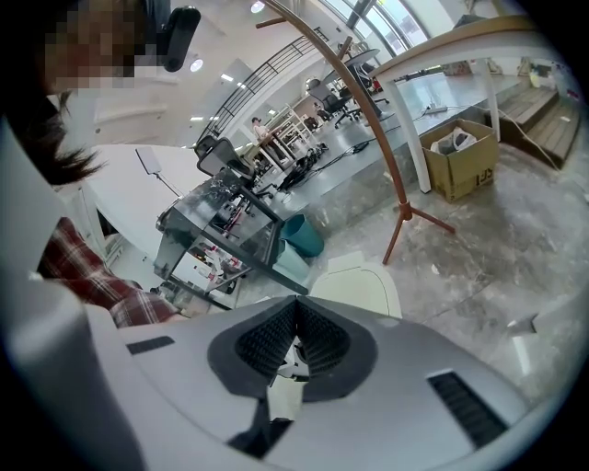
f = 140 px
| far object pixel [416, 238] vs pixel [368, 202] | pixel [368, 202] |
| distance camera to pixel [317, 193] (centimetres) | 102.8 |
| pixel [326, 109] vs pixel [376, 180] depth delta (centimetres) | 144.3 |
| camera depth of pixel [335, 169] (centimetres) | 109.4 |
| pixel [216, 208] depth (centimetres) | 62.1 |
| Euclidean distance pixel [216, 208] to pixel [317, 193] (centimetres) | 70.1 |
